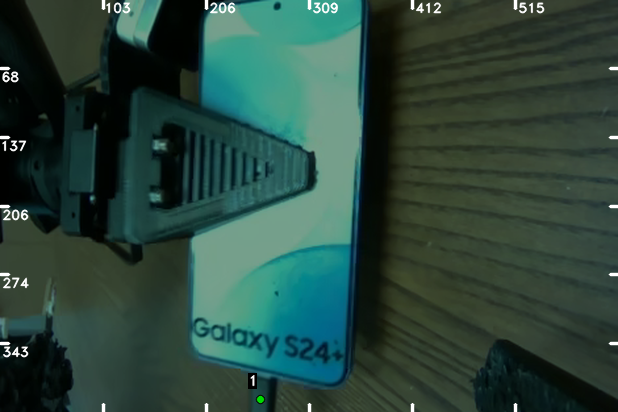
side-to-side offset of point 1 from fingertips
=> left: 0.3 inches
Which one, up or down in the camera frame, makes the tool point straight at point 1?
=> down
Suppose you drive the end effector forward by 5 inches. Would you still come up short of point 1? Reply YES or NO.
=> NO
